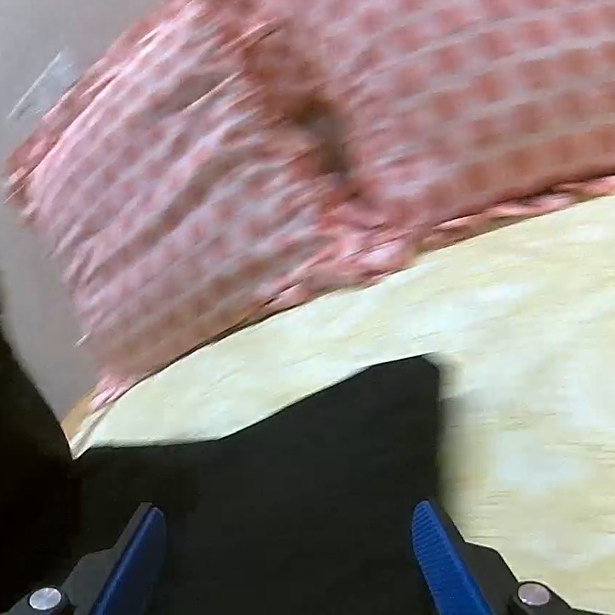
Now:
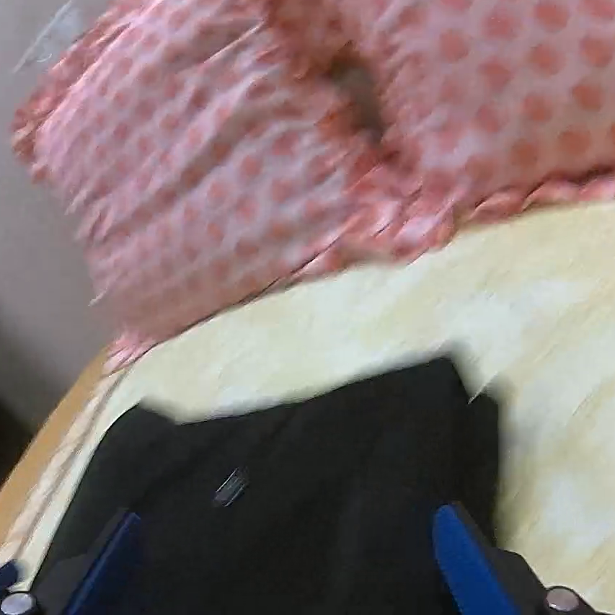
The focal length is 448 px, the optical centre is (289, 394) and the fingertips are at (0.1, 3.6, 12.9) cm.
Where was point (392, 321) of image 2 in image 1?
[358, 334]
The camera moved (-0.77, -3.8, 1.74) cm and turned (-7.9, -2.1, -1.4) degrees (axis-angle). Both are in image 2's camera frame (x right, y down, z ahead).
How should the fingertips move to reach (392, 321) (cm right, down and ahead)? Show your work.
Same point in image 1: (358, 334)
Lens distortion: small
Without the rotation = (358, 334) rotated by (7.9, 2.1, 1.4) degrees = (379, 271)
Shift in y = 271 − 321 = -50 px
Pixels from centre = 271 − 394 = -123 px
Depth = (focal length × move down − pixels from centre × move ahead) ÷ shift = (448 × (-3.8) − (-123) × 1.74) ÷ (-50) = (-1702.4 − (-214.02)) ÷ (-50) = -1488.38 ÷ (-50) = 29.8 cm
Right of the camera ≈ 7.0 cm
Down from the camera ≈ -5.0 cm
Offset = (right, down, depth) − fingertips = (7.0, -5.0, 29.8) − (0.1, 3.6, 12.9) = (6.9, -8.6, 16.9) cm
Is that point where the fingertips would close? no
